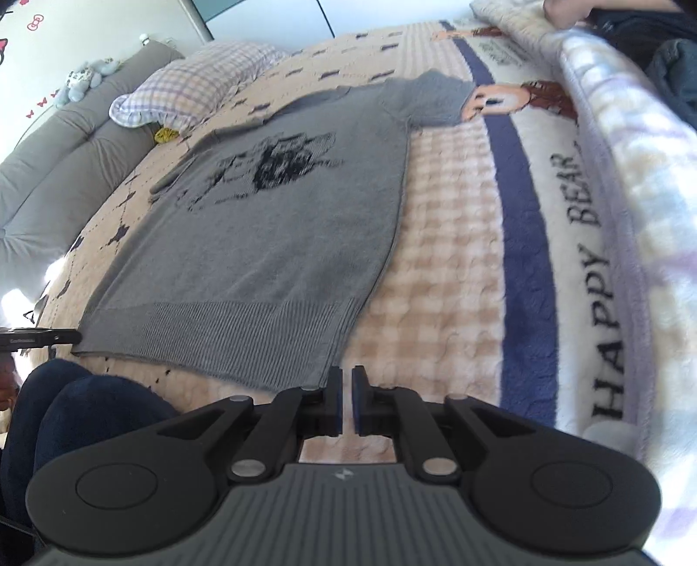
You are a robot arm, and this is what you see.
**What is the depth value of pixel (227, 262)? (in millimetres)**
302

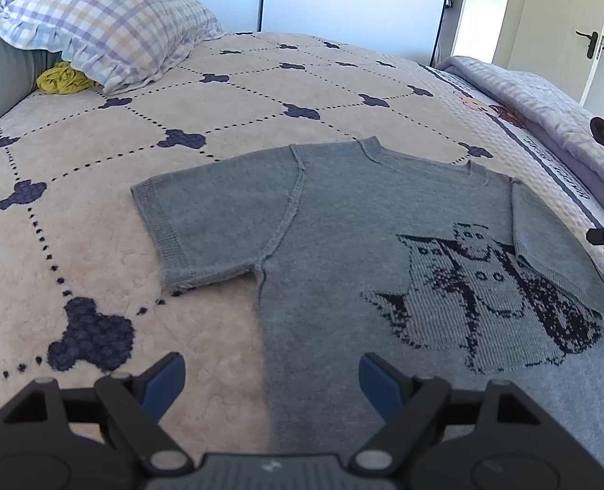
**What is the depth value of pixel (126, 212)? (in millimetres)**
288

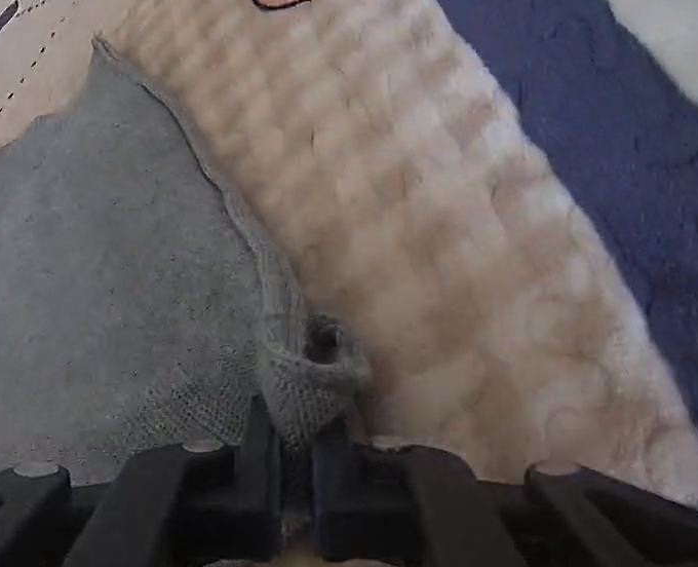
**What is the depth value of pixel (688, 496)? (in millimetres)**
109

